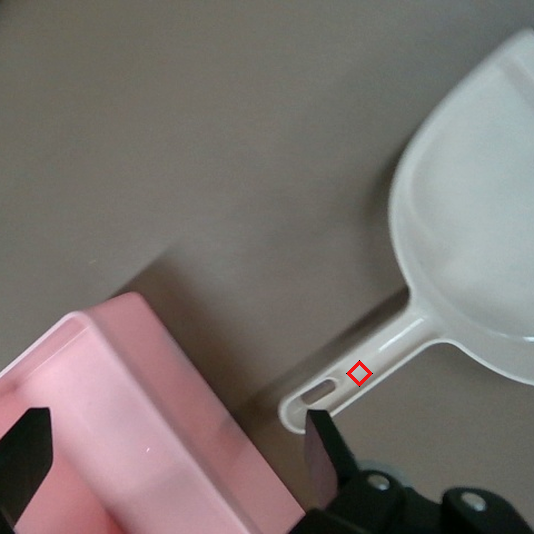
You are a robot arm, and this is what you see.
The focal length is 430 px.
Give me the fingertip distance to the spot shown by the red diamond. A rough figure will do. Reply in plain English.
Straight-line range from the fingertips to the spot shown by the red diamond: 10 inches.

